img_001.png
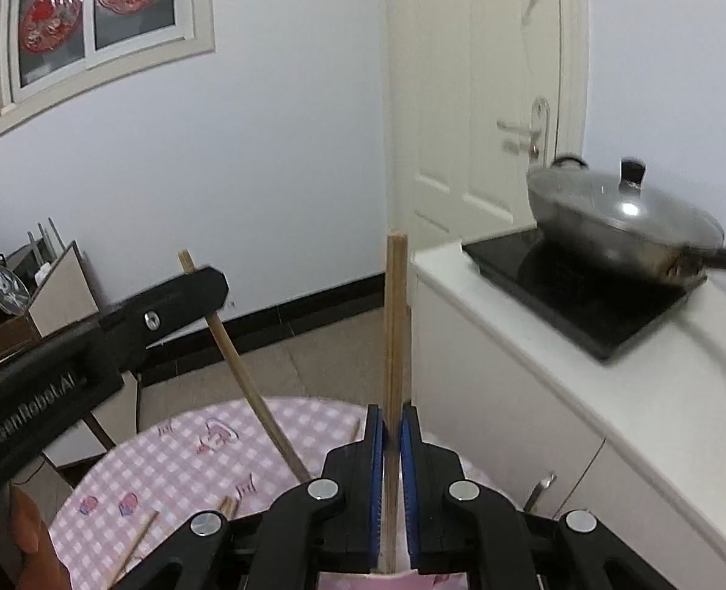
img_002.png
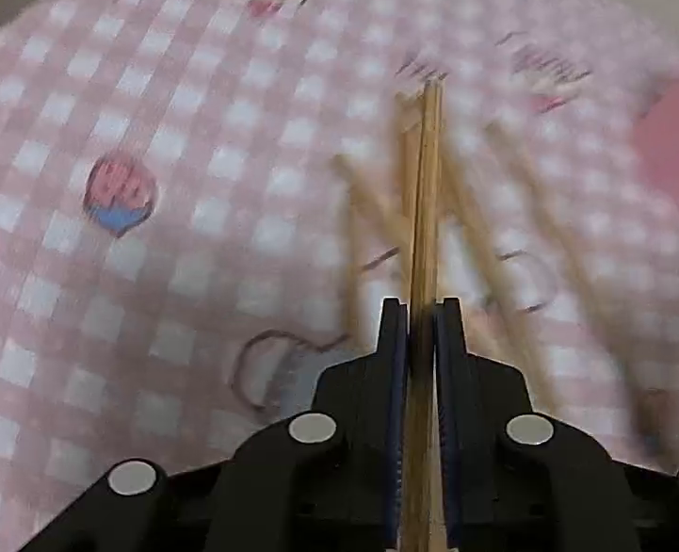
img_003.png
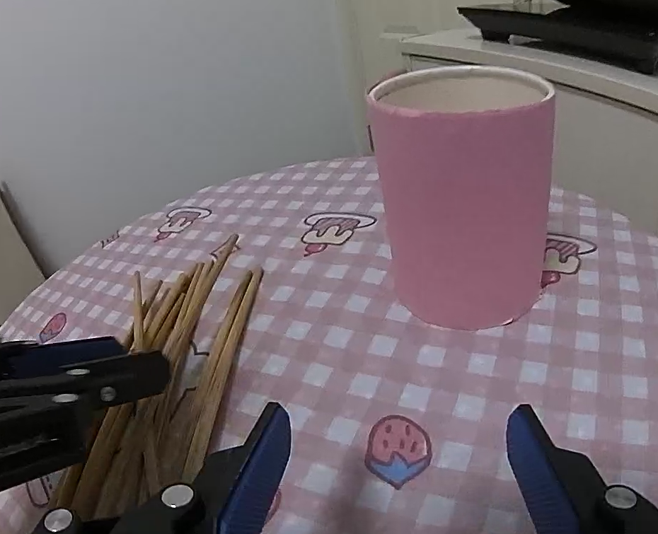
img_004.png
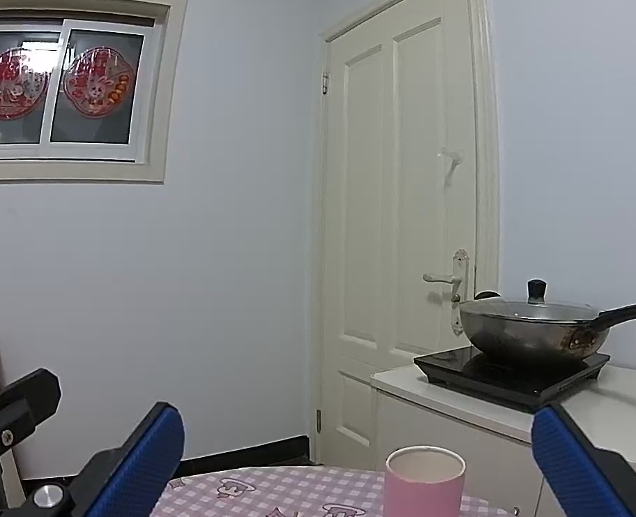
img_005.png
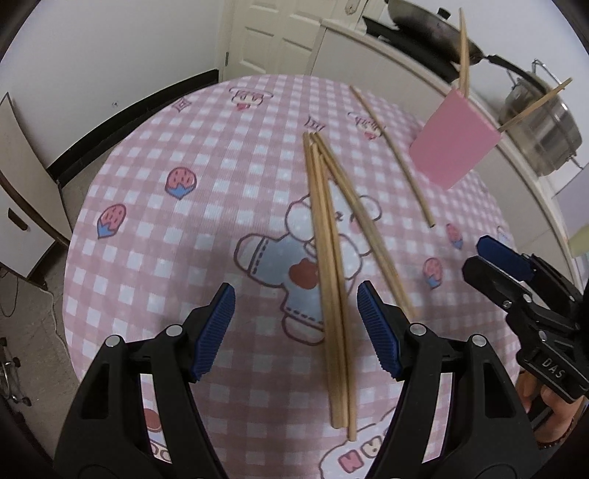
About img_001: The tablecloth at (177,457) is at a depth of 381 mm.
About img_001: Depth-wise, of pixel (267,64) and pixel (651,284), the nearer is pixel (651,284).
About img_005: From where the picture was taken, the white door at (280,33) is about 894 mm away.
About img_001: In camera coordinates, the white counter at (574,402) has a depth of 336 mm.
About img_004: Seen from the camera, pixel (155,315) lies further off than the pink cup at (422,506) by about 1283 mm.
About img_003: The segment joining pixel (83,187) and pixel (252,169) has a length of 658 mm.
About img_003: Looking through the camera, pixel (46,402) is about 97 mm away.
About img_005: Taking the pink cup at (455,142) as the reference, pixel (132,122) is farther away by 855 mm.
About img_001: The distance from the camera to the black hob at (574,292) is 422 mm.
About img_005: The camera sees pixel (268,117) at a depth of 222 mm.
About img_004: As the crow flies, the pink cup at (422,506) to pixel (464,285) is 954 mm.
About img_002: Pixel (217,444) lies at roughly 176 mm from the camera.
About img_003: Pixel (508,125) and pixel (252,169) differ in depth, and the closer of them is pixel (508,125).
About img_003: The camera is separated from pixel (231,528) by 69 mm.
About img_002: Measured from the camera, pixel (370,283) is 213 mm away.
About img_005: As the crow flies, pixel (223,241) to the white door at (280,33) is 1288 mm.
